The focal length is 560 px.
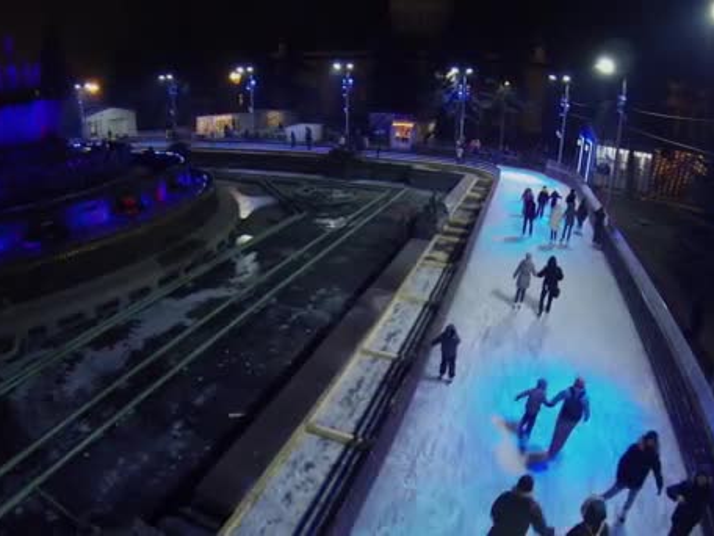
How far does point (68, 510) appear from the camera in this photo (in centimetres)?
948

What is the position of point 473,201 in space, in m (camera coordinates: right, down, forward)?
(5.64, -3.21, 26.94)

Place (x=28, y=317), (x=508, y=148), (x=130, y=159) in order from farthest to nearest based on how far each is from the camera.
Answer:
(x=508, y=148) → (x=130, y=159) → (x=28, y=317)

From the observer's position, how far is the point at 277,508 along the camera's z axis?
27.3ft

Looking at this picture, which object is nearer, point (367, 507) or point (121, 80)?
point (367, 507)

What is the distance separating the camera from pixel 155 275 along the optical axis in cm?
1851

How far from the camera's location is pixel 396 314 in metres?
14.8

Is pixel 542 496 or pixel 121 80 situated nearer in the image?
pixel 542 496

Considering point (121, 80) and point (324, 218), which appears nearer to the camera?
point (324, 218)

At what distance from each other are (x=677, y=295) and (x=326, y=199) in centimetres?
1790

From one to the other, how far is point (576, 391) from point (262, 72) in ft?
201

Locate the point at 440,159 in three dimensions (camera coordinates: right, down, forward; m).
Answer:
(5.87, -7.61, 39.09)

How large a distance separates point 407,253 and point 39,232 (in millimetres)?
11495

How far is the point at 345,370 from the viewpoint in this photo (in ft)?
39.2

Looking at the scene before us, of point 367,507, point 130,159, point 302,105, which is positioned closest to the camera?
point 367,507

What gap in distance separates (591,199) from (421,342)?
16.1 m

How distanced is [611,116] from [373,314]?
38839 millimetres

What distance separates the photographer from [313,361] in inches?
469

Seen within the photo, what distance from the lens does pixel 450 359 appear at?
11383 millimetres

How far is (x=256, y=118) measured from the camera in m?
55.8

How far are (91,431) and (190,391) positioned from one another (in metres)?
2.18

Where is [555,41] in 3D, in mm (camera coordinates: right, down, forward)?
(20473, -23372, 57505)

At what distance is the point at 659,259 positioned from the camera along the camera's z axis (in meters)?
25.5
